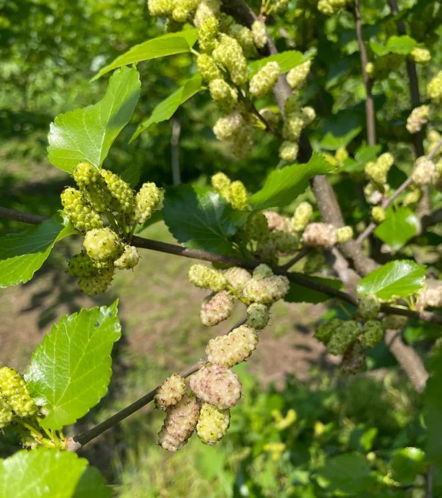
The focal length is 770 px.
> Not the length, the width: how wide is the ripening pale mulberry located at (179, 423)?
~1.2 centimeters
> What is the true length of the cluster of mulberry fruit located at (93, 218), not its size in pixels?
~4.6 centimeters
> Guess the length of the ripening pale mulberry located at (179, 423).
~2.2 centimeters
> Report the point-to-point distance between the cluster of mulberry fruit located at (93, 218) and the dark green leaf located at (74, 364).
~5.6 centimeters
